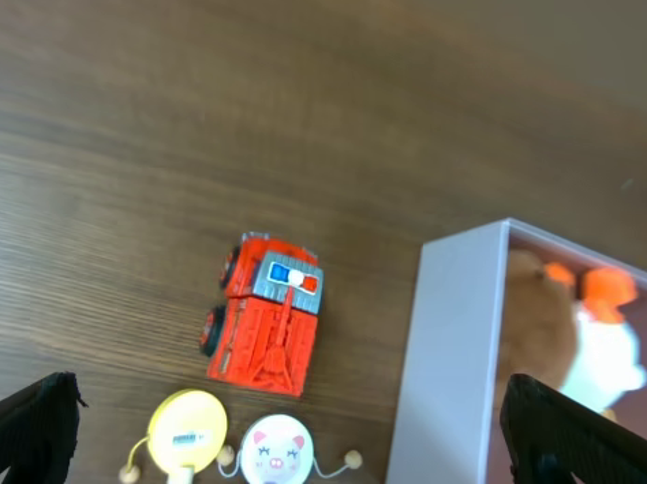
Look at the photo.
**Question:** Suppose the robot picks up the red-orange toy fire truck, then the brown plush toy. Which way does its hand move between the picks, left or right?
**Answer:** right

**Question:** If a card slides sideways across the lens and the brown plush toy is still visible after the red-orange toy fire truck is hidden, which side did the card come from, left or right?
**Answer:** left

